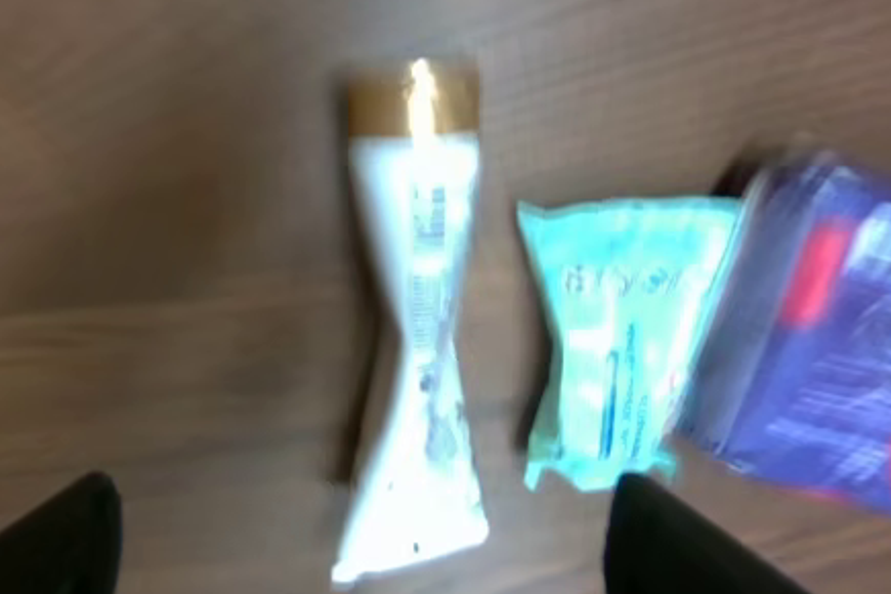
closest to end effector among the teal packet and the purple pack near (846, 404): The teal packet.
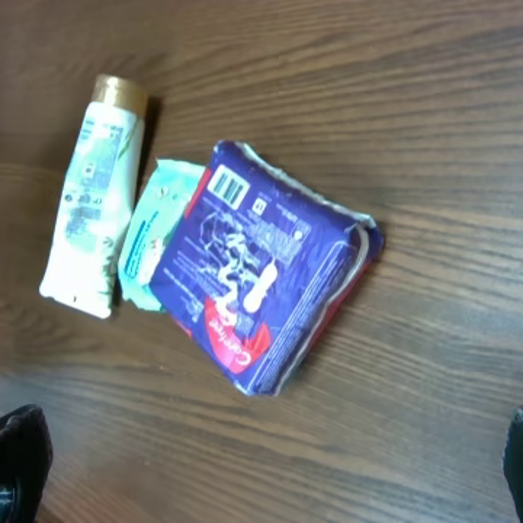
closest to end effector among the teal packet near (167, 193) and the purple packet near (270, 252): The purple packet.
